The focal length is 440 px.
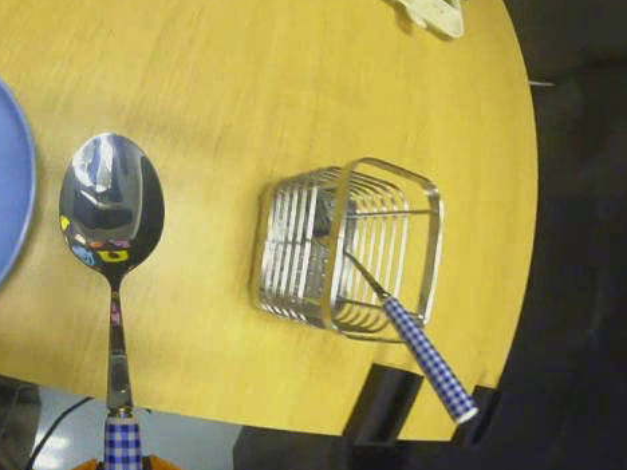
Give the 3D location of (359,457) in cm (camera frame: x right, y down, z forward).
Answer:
(23.0, 84.4, 135.7)

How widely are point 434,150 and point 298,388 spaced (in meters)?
0.28

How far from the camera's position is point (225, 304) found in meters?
0.30

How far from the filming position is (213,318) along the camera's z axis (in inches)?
11.45

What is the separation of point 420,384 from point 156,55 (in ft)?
1.23

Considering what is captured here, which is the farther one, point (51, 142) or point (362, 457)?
point (362, 457)

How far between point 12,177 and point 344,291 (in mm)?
251

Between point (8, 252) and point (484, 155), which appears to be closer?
point (8, 252)

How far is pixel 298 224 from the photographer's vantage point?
0.27m

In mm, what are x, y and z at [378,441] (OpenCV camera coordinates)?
(76, 206, 365)

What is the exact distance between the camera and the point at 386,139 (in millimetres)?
380

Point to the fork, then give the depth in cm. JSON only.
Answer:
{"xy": [413, 336], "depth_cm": 23.6}

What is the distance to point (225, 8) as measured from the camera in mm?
314

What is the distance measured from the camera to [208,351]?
28.8 cm

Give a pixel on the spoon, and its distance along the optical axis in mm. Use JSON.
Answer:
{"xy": [113, 217], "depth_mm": 148}

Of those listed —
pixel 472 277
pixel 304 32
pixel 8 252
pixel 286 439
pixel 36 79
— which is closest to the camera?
pixel 8 252

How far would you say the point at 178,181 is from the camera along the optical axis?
0.28 meters

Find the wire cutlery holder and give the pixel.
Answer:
(351, 248)

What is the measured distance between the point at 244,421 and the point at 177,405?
0.192 feet

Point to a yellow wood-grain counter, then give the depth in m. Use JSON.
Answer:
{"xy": [196, 62], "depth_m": 0.295}

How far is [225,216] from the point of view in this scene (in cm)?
29.8
